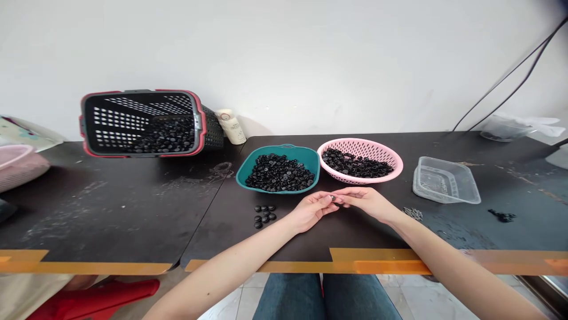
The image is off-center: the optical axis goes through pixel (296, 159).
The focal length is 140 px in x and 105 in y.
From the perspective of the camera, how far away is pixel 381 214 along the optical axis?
271mm

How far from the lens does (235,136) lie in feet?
1.894

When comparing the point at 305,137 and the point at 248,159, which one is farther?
the point at 305,137

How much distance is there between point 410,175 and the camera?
442 millimetres

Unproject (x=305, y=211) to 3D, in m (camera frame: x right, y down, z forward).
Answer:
(0.019, 0.142, 0.291)

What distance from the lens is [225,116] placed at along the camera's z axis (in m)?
0.493

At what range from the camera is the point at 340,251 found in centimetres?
28.2

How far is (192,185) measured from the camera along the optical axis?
446mm

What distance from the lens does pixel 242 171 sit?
38.2 centimetres

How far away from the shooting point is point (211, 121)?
1.617ft

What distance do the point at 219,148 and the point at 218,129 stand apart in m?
0.109

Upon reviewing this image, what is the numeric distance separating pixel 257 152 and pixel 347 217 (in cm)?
36.5

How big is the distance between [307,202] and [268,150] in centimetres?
25.6

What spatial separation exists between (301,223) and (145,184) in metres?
0.532

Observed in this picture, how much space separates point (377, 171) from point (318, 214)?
0.233 m

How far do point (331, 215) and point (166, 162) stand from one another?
25.63 inches

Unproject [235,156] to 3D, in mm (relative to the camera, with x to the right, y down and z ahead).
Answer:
(-241, -21, 560)

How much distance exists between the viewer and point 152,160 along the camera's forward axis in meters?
0.552

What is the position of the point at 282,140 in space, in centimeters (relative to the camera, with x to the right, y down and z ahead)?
(-6.6, -12.4, 67.4)
